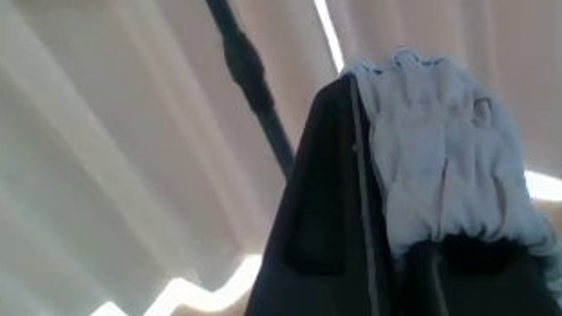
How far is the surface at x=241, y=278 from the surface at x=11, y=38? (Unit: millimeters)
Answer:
Close to 764 mm.
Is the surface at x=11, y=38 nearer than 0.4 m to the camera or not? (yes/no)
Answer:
no
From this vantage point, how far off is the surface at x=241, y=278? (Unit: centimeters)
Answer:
Somewhere near 136.4 cm.
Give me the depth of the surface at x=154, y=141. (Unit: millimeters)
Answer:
About 990 mm from the camera.
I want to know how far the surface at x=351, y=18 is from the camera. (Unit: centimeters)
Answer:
Depth: 84.8 cm.
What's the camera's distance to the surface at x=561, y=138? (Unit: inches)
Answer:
43.7 in, roughly.
